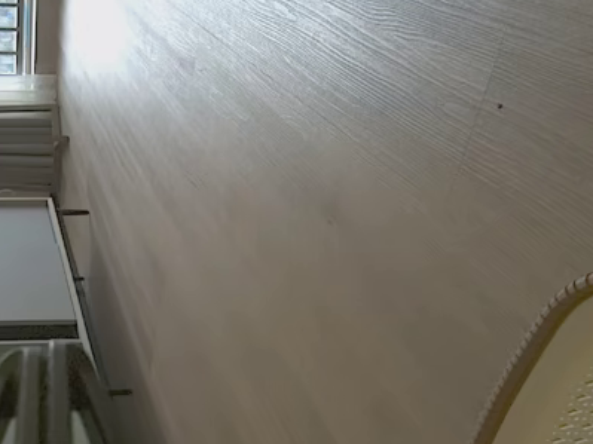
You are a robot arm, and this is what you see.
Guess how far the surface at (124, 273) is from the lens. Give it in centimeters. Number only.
230.9
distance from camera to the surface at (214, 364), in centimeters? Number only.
153.9
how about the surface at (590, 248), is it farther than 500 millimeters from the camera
Yes
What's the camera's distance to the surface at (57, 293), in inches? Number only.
84.3
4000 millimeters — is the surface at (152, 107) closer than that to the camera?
Yes
